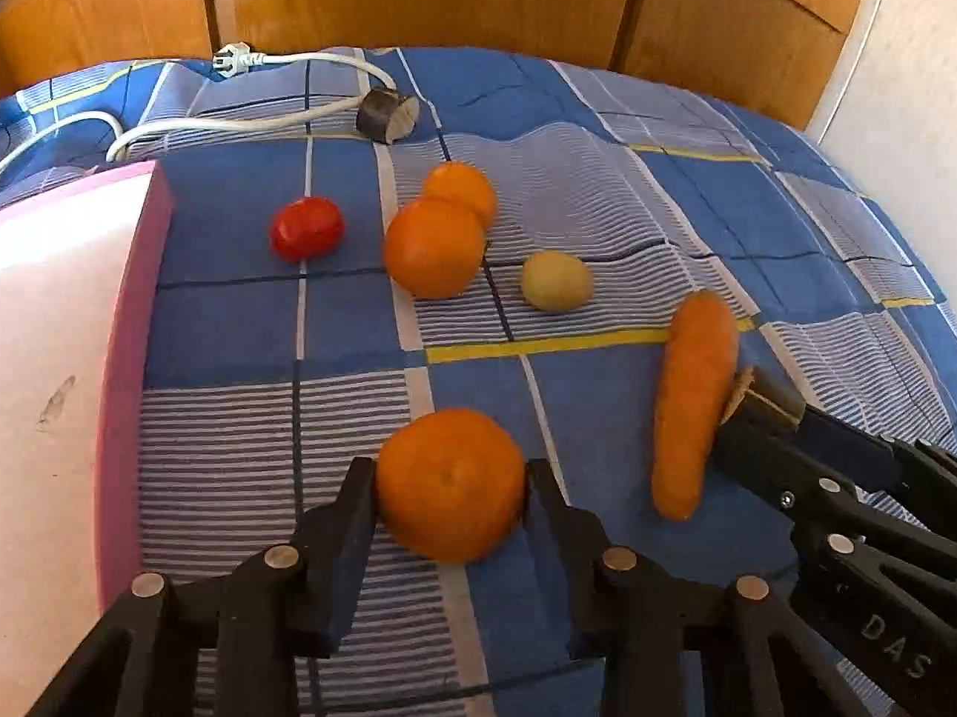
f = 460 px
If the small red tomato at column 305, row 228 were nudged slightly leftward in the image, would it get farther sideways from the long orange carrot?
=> yes
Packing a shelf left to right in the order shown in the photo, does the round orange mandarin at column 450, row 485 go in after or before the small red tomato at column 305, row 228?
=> after
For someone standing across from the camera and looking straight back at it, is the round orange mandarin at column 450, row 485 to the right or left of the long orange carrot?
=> right
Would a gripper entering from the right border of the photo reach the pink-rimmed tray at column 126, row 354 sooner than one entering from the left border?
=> no
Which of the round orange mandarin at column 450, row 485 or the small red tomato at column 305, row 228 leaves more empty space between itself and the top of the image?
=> the round orange mandarin
